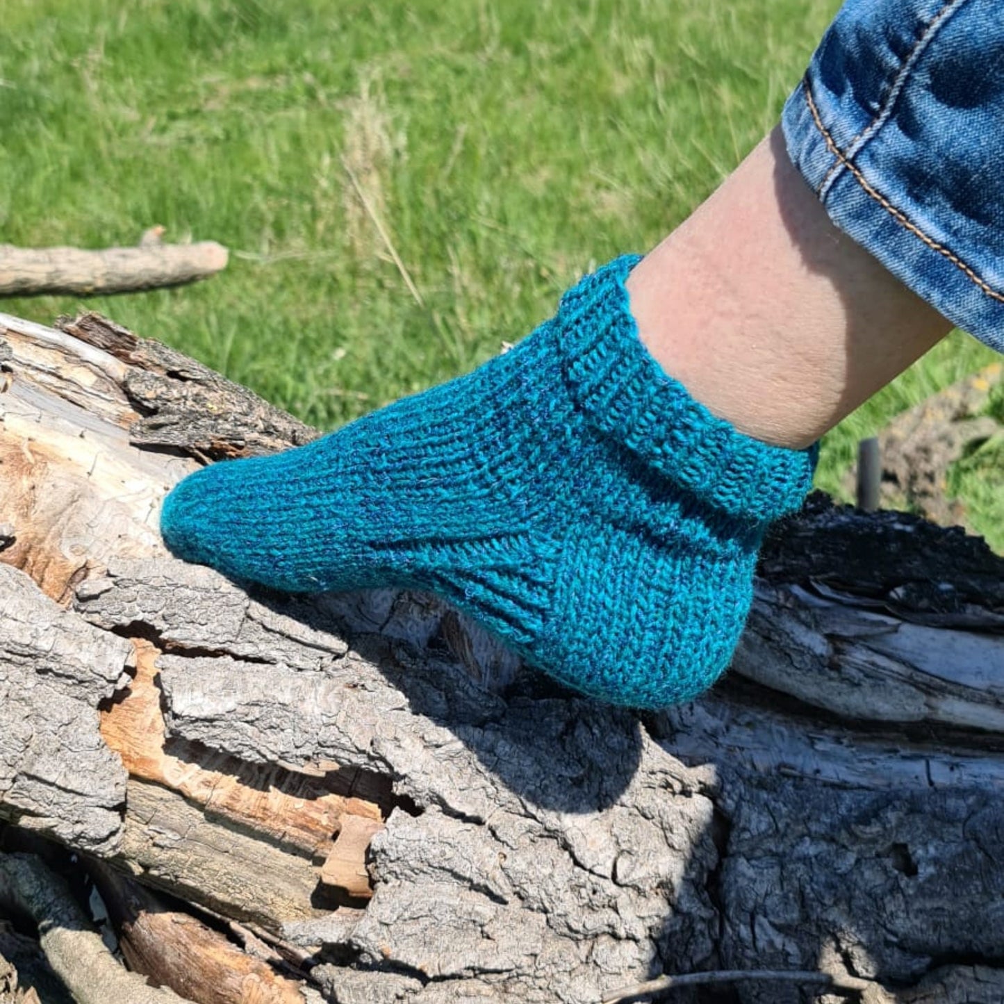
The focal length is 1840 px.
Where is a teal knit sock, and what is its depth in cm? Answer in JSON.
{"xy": [528, 508], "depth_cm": 70.5}
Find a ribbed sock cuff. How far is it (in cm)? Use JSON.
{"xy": [667, 408], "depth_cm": 64.3}
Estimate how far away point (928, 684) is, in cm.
78.1
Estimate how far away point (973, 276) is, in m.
0.557
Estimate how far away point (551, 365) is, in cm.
67.2
